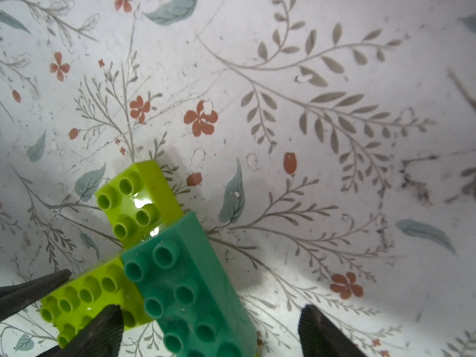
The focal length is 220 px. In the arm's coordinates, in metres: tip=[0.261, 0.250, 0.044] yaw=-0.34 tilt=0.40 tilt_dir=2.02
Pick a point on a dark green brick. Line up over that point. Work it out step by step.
Dark green brick: at (192, 300)
Spot straight below the gripper: (212, 319)
Error right in the picture ≈ -0.005 m
Error up in the picture ≈ 0.014 m
Picture right, in the arm's axes = (cos(yaw), sin(yaw)) = (cos(-0.34), sin(-0.34)) = (0.943, -0.333)
Picture up, in the arm's axes = (-sin(yaw), cos(yaw)) = (0.333, 0.943)
Move = error right × picture right + error up × picture up = -0.005 × (0.943, -0.333) + 0.014 × (0.333, 0.943) = (0.000, 0.015) m
Goal = tip + move = (0.261, 0.250) + (0.000, 0.015) = (0.261, 0.265) m
Distance to move = √(0.000² + 0.015²) = 0.015 m
Lined up already (within 0.02 m)? 0.015 < 0.02, so yes
